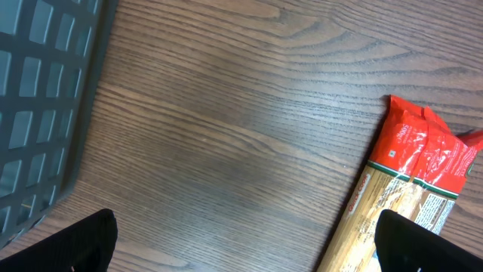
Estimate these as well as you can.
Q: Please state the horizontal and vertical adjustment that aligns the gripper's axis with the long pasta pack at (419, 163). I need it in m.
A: Right: 0.159m, then down: 0.045m.
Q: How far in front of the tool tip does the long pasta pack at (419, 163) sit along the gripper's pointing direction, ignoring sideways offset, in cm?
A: About 11.4cm.
